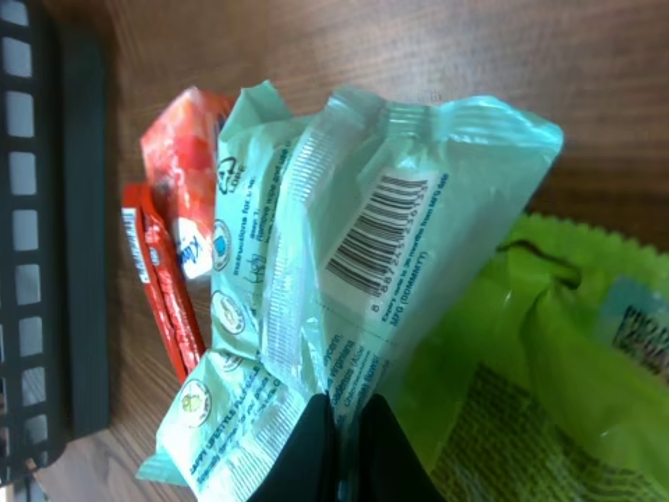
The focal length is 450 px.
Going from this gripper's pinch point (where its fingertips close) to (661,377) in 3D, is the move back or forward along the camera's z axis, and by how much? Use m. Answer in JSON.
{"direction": "back", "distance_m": 0.021}

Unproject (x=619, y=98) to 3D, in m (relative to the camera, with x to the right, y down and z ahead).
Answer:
(0.062, -0.033, 0.096)

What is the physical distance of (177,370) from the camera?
0.206 meters

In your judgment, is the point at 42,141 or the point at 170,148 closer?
the point at 170,148

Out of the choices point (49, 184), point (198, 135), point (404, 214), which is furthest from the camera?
point (49, 184)

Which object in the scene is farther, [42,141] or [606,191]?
[42,141]

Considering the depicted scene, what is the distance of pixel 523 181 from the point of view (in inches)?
3.25

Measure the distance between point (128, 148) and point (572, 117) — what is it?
27.3 centimetres

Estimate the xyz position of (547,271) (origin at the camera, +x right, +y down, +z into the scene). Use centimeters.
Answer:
(4.4, 0.4, 9.1)

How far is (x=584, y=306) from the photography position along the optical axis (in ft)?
0.279

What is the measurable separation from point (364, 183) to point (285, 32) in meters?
0.116

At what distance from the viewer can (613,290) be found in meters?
0.080

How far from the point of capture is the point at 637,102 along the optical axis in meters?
0.094

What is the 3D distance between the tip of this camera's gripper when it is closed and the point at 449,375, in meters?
0.028

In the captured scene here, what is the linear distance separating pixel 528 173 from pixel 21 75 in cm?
31.5

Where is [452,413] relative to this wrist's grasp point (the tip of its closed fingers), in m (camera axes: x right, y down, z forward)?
(0.025, 0.004, 0.011)

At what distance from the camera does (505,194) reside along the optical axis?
0.082m

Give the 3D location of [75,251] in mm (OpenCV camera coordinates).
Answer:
(-180, 1, 319)

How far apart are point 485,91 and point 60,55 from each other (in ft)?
0.964

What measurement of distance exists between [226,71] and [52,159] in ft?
0.541

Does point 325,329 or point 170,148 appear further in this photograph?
point 170,148

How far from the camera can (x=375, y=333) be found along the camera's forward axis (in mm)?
85

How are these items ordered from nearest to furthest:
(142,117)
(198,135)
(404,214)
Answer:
(404,214), (198,135), (142,117)

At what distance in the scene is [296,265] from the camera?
0.093 meters

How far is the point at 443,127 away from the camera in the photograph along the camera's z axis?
0.089 m

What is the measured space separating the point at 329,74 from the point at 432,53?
0.143 ft

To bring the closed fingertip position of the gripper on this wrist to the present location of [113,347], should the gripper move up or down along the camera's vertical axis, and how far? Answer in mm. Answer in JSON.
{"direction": "down", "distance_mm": 38}
